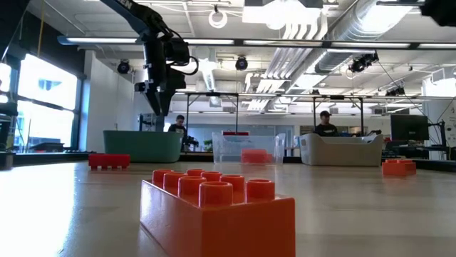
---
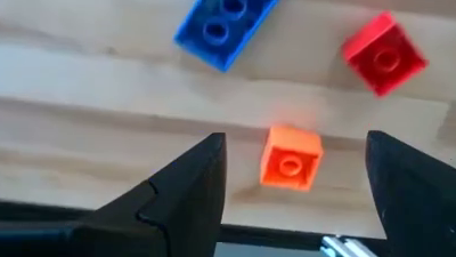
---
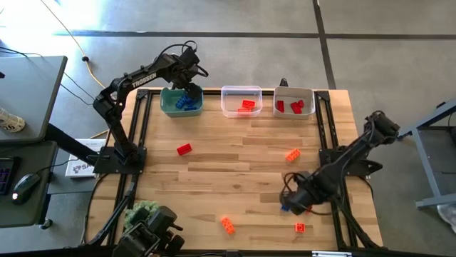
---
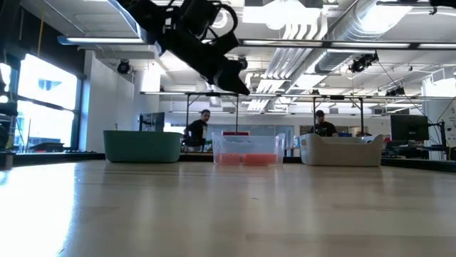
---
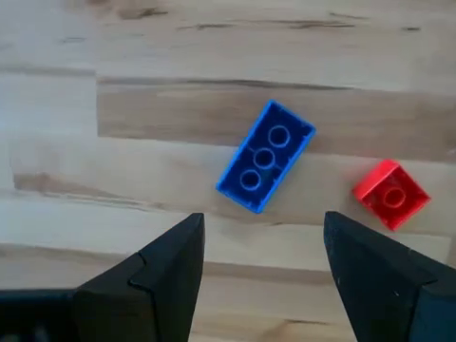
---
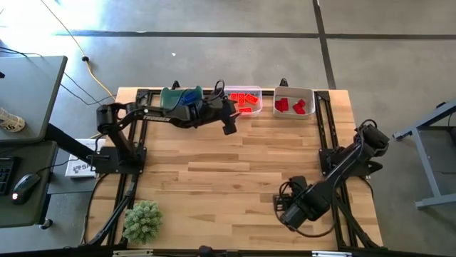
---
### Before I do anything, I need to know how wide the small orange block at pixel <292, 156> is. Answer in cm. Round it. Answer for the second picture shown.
Close to 4 centimetres.

